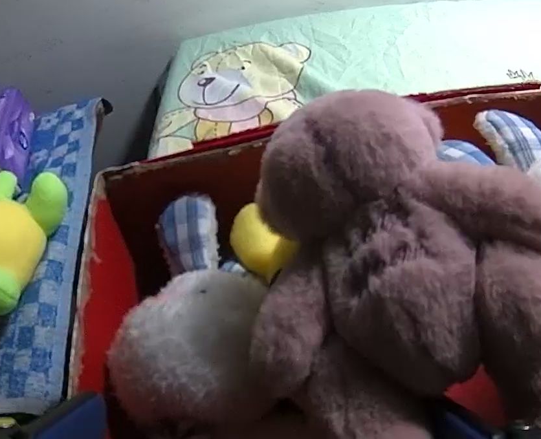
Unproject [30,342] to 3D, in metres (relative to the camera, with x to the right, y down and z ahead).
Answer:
(-0.191, 0.094, 0.340)

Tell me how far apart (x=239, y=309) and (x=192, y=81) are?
0.398m

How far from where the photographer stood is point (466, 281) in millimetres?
118

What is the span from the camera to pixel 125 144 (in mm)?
712

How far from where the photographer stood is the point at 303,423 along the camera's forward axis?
163 millimetres

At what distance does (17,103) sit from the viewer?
0.512 m

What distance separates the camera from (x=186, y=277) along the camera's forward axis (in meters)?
0.192

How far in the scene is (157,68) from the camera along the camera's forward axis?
0.625 meters

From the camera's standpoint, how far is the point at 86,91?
0.641 meters

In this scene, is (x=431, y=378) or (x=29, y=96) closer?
(x=431, y=378)

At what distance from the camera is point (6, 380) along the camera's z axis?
319mm

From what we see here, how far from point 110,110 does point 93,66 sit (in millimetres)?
74

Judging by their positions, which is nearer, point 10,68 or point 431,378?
point 431,378

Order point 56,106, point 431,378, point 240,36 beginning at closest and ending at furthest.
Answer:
point 431,378 < point 240,36 < point 56,106

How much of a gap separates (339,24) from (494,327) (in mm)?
509

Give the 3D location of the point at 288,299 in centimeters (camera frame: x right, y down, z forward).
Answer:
(0.5, 2.4, 14.1)

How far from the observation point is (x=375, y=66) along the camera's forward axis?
0.471 meters

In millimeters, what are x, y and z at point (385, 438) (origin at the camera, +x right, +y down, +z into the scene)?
(29, 54, 108)

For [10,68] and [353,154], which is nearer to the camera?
[353,154]

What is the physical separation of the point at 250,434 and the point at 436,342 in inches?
3.27

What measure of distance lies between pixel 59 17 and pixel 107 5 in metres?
0.067

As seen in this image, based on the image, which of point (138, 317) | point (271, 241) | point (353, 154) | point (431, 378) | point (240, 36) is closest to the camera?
point (431, 378)

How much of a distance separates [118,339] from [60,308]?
0.228 m
